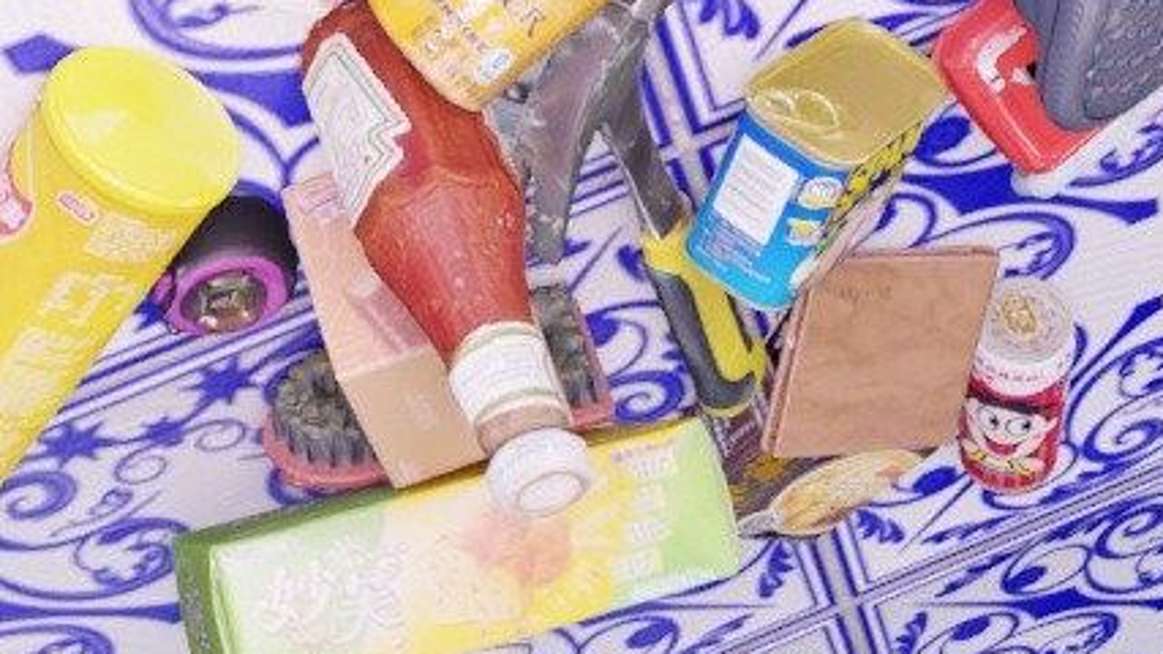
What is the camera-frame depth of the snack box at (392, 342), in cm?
97.9
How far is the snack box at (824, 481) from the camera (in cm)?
122.8
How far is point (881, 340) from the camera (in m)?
1.157
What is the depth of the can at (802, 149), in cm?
99.6
